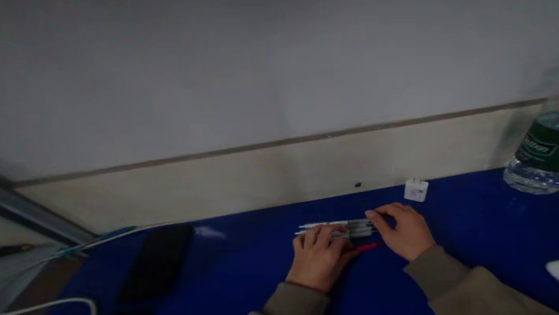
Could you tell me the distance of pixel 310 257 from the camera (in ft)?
1.139

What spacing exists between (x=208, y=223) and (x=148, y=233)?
12.1cm

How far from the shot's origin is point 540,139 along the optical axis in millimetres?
356

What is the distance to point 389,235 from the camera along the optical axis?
1.098ft

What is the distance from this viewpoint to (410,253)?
0.981ft

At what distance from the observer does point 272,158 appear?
0.486 metres

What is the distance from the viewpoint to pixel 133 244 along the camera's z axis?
0.577 metres

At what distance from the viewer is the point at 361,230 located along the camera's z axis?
40.9 cm

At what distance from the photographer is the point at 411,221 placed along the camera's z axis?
0.327 meters

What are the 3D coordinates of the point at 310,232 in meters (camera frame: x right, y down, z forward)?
(0.048, 0.153, 0.384)

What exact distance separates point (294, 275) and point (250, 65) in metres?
0.408

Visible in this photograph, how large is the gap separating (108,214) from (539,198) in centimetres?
87.7

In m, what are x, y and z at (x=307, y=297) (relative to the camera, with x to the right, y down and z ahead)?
(0.034, 0.232, 0.304)

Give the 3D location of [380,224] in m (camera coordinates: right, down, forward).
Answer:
(0.151, 0.133, 0.353)

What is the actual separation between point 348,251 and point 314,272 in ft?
0.258

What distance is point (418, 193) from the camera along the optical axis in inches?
17.19
